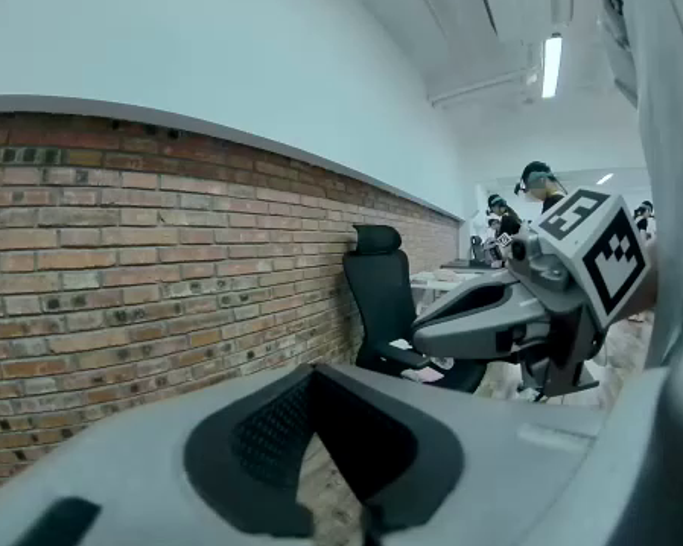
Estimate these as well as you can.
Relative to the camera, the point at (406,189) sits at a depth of 163.8 cm.
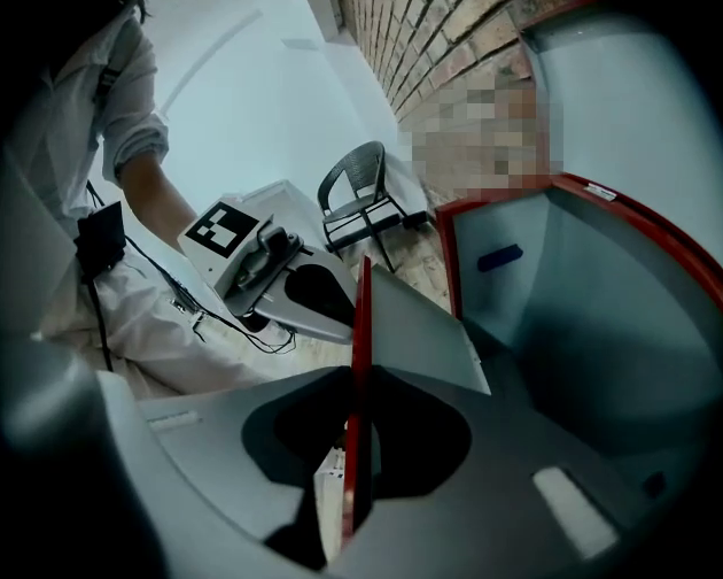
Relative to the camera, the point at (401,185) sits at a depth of 109.0 cm.
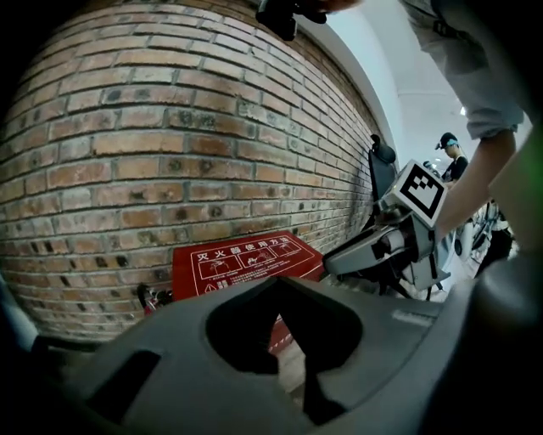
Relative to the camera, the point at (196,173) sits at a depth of 28.5 cm.
